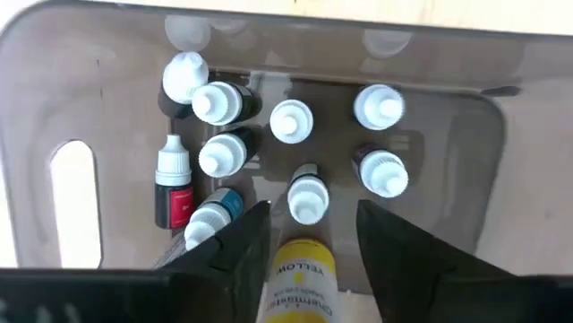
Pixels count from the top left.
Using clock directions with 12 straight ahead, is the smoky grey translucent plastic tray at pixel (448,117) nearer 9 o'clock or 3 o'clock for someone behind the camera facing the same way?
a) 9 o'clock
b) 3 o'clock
b)
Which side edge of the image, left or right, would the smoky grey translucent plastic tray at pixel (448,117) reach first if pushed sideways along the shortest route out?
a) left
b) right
b)
